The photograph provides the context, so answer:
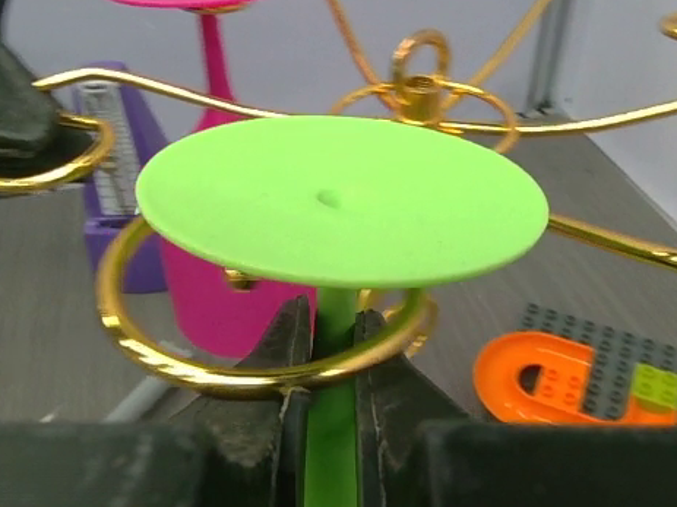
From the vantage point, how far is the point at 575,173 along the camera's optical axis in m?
0.724

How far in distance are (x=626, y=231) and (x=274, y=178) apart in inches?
23.84

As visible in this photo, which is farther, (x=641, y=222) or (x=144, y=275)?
(x=641, y=222)

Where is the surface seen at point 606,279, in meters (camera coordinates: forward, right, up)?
(0.593, 0.253, -0.025)

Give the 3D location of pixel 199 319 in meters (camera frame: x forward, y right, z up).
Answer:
(0.309, -0.068, -0.032)

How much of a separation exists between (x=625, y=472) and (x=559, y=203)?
0.690m

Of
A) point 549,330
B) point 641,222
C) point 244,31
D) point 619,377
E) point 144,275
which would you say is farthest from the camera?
point 244,31

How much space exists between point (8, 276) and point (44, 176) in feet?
1.692

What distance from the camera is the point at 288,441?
8.1cm

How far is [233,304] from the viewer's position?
29.4cm

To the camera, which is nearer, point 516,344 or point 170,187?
point 170,187

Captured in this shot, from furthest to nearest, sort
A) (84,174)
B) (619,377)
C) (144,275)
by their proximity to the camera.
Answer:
1. (144,275)
2. (619,377)
3. (84,174)

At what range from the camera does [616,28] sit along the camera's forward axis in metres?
0.711

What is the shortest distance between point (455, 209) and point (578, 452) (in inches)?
3.20

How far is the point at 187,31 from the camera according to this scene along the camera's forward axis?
72.2 centimetres

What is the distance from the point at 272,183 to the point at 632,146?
2.303ft

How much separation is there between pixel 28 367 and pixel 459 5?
0.624 metres

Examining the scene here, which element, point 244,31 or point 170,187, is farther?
point 244,31

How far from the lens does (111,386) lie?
0.520 metres

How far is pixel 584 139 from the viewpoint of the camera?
0.777 m

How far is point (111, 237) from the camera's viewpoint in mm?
565

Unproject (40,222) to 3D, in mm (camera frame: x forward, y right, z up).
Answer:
(689, -324, 34)

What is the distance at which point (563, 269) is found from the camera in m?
0.604
